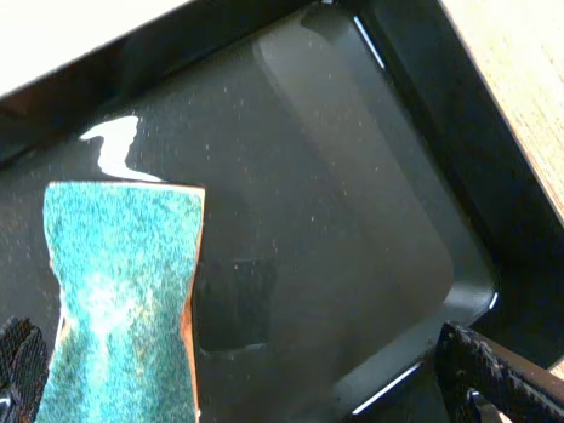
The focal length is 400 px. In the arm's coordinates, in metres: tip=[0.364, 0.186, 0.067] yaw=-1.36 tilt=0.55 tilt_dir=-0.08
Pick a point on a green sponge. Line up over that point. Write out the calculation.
Green sponge: pixel (123, 228)
Going straight down, the gripper lands at: (207, 296)
Offset right in the image: about -0.033 m
Offset up in the image: about 0.028 m
Image right, in the arm's axes = (cos(yaw), sin(yaw)) = (cos(-1.36), sin(-1.36)) = (0.209, -0.978)
Image up, in the arm's axes = (-sin(yaw), cos(yaw)) = (0.978, 0.209)
Move = offset right * image right + offset up * image up = -0.033 * (0.209, -0.978) + 0.028 * (0.978, 0.209) = (0.020, 0.038) m
Target = tip + move = (0.364, 0.186) + (0.020, 0.038) = (0.384, 0.224) m
Distance to move = sqrt(0.020^2 + 0.038^2) = 0.043 m
Lined up before the move (within 0.02 m)? 0.043 >= 0.02, so no
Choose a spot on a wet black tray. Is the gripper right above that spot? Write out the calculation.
Wet black tray: pixel (295, 97)
Going straight down, the gripper lands at: (207, 296)
Offset right in the image: about 0.039 m
Offset up in the image: about 0.090 m
Image right, in the arm's axes = (cos(yaw), sin(yaw)) = (cos(-1.36), sin(-1.36)) = (0.209, -0.978)
Image up, in the arm's axes = (-sin(yaw), cos(yaw)) = (0.978, 0.209)
Move = offset right * image right + offset up * image up = 0.039 * (0.209, -0.978) + 0.090 * (0.978, 0.209) = (0.096, -0.019) m
Target = tip + move = (0.364, 0.186) + (0.096, -0.019) = (0.460, 0.167) m
Distance to move = sqrt(0.096^2 + (-0.019)^2) = 0.098 m
Lined up (within 0.02 m)? 0.098 >= 0.02, so no
